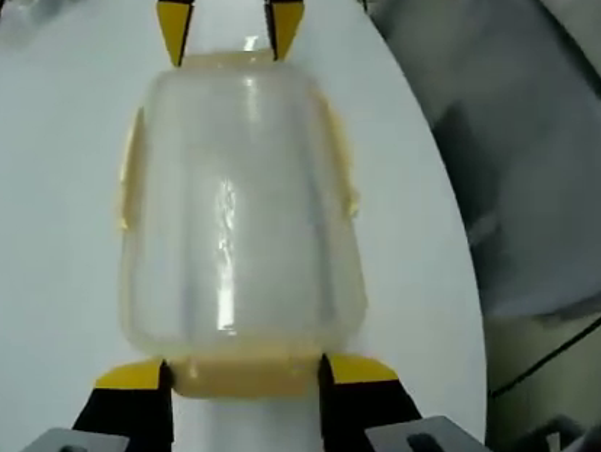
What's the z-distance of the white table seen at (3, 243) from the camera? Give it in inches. 8.6 in from the camera.
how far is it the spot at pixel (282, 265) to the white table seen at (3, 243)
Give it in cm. Roughly 30.8 cm in a straight line.
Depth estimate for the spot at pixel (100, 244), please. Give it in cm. Looks like 23.3 cm.
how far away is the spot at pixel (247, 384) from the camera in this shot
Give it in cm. Somewhere near 11.5 cm.
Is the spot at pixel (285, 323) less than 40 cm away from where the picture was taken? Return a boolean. true
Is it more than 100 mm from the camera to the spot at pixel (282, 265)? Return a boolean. true
